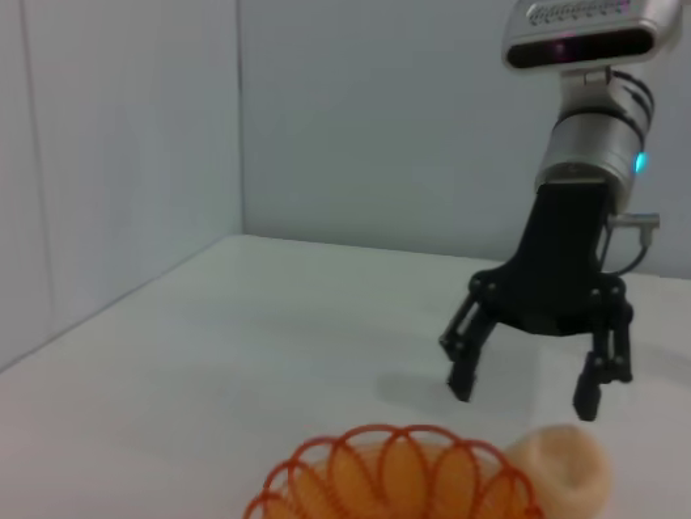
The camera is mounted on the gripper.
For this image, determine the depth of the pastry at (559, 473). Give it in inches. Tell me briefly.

Around 18.3 inches.

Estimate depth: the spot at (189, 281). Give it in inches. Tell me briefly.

Looks like 33.1 inches.

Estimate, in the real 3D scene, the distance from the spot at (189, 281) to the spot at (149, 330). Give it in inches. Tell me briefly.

I'd say 5.3 inches.

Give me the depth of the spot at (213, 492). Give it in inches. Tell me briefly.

That's 19.3 inches.

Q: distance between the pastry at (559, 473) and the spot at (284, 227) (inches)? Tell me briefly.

The distance is about 24.3 inches.

